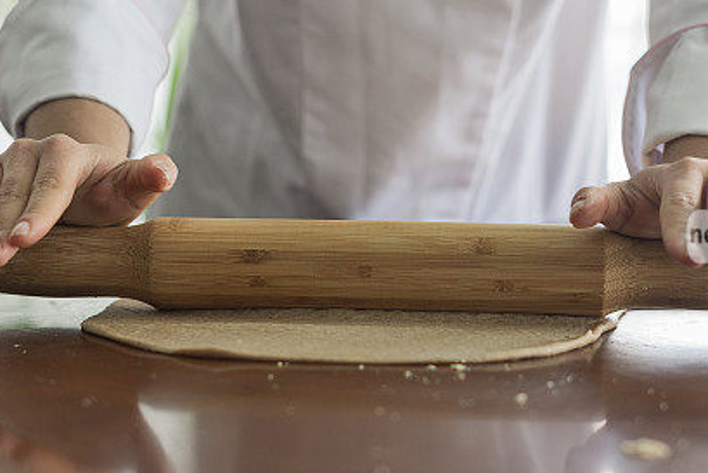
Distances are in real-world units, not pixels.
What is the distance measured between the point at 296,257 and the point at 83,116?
259 mm

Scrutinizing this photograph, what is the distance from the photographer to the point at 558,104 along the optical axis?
127 centimetres

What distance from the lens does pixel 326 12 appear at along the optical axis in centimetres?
111

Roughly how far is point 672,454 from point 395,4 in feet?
2.51

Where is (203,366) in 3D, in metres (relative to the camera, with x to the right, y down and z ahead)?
(-0.08, 0.07, 0.58)

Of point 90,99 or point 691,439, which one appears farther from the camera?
point 90,99

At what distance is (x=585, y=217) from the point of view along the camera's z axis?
69cm

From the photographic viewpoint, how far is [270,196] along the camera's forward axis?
1196 mm

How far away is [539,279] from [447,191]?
48cm

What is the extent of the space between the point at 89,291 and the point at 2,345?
111 millimetres

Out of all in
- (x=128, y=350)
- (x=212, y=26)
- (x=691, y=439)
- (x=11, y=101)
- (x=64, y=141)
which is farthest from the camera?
(x=212, y=26)

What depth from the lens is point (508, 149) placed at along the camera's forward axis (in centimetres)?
126

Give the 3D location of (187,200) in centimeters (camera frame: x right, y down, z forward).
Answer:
(-19, -4, 124)

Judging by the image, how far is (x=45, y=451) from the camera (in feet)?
1.33

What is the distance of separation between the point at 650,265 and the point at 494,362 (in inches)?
7.0

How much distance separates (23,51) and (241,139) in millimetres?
307

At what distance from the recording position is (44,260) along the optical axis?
769 millimetres

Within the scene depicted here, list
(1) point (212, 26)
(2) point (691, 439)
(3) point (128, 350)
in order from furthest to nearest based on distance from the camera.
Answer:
(1) point (212, 26) > (3) point (128, 350) > (2) point (691, 439)

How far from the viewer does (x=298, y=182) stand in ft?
3.86

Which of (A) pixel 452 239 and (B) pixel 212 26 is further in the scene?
(B) pixel 212 26

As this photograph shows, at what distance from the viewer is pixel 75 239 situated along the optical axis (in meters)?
0.77

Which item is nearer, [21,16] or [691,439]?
[691,439]

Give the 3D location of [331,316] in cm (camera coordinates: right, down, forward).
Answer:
(-1, 5, 74)
